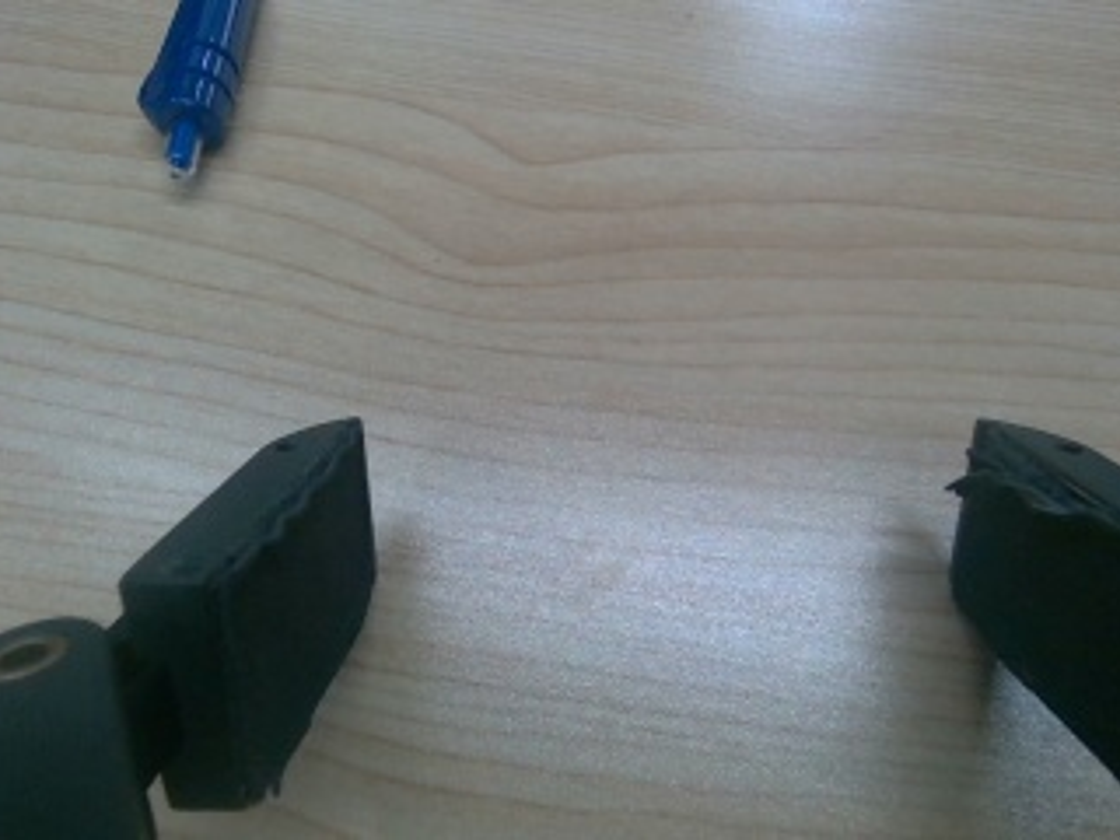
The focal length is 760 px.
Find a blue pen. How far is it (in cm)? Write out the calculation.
Position in the image: (187, 92)
Endpoints: (152, 73), (236, 94)
Size in pixels = √((236 − 152)² + (94 − 73)²) = 87 px
True size ≈ 1.5 cm
Distance from the camera = focal length × true size ÷ size in pixels = 760 × 1.5 ÷ 87 = 13.1 cm
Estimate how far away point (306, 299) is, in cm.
12.5
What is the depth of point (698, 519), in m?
0.107
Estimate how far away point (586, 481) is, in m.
0.110
